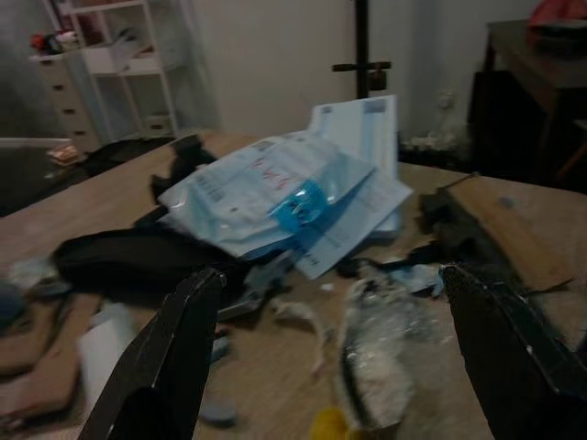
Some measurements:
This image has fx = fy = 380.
### How far does the camera sit from the spot at (384, 356)? [cm] Answer in a sentence.
From the lens, the spot at (384, 356) is about 26 centimeters away.

### How far does the camera sit from the spot at (337, 178)? [cm] Answer in a sentence.
From the lens, the spot at (337, 178) is about 39 centimeters away.

### How far does the camera sit from the spot at (394, 366)? [cm] Answer in a sentence.
From the lens, the spot at (394, 366) is about 25 centimeters away.

### How far does the camera sit from the spot at (497, 245)? [cm] Answer in a sentence.
From the lens, the spot at (497, 245) is about 33 centimeters away.

### How far does the camera sit from the spot at (342, 229)? [cm] Answer in a sentence.
From the lens, the spot at (342, 229) is about 38 centimeters away.

### How far does the camera sit from the spot at (452, 414)? [cm] Answer in a sentence.
From the lens, the spot at (452, 414) is about 24 centimeters away.

